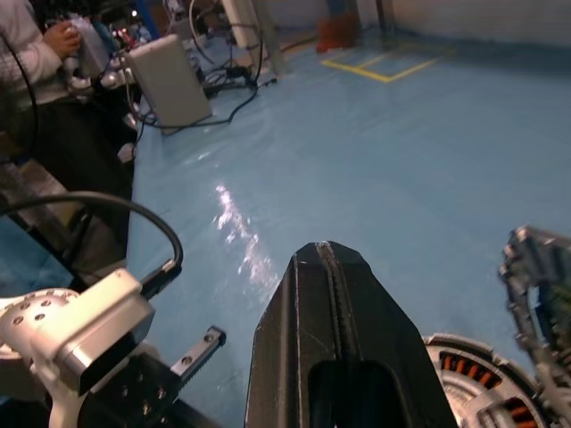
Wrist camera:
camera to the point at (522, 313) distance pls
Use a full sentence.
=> The point at (522, 313) has a depth from the camera of 0.14 meters.
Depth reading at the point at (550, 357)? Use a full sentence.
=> Along the camera's viewing axis, the point at (550, 357) is 0.14 meters out.
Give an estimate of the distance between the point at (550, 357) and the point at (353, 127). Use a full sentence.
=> Going straight from the point at (550, 357) to the point at (353, 127) covers 0.40 meters.
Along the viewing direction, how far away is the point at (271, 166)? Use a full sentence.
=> The depth at the point at (271, 166) is 0.49 meters.
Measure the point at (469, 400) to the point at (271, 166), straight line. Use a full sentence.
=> The Euclidean distance from the point at (469, 400) to the point at (271, 166) measures 0.37 meters.
